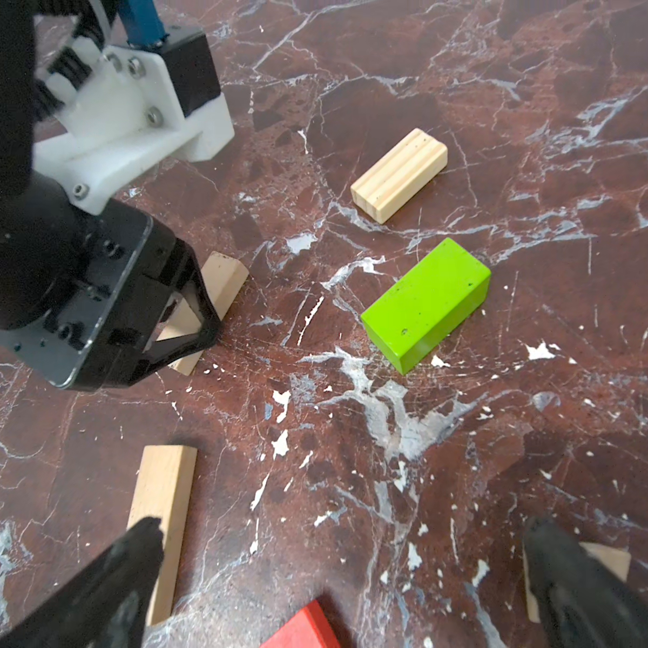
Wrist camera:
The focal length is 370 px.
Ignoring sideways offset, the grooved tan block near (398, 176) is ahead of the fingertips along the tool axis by 18.6 cm.
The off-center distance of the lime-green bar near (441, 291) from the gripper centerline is 5.2 cm to the right.
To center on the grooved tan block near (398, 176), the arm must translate right.
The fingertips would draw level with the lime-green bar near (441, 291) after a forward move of 10.6 cm.
